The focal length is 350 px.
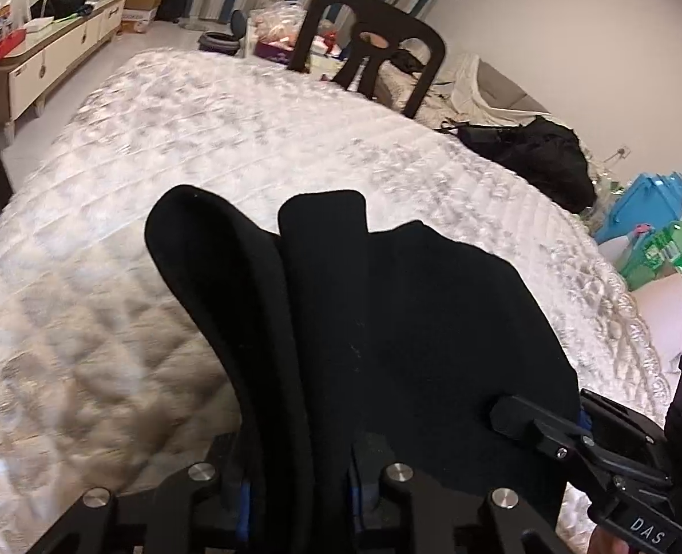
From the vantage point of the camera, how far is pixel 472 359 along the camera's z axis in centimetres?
20.0

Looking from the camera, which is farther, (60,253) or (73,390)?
(60,253)

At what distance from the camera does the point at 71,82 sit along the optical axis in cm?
133.2

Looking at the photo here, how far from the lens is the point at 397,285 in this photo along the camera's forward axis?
225 mm

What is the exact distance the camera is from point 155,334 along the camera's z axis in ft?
0.52

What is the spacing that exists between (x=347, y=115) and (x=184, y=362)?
39.7cm

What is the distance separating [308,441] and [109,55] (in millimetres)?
2713

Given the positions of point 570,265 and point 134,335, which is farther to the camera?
point 570,265

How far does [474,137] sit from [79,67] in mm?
2381

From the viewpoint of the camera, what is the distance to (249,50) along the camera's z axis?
51.76 inches

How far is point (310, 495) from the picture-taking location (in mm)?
83

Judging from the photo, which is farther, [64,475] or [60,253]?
[60,253]

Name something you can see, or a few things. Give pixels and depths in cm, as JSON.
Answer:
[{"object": "white quilted table cover", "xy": [201, 160], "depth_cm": 25.6}]

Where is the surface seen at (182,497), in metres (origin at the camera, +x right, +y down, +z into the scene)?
(-0.034, 0.048, 0.060)

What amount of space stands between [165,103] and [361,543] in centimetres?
36.5

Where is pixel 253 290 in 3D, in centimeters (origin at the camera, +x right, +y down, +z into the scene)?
(-2.7, 0.4, 10.7)

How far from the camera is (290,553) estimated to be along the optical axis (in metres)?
0.07

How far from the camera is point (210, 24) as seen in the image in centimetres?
269.2
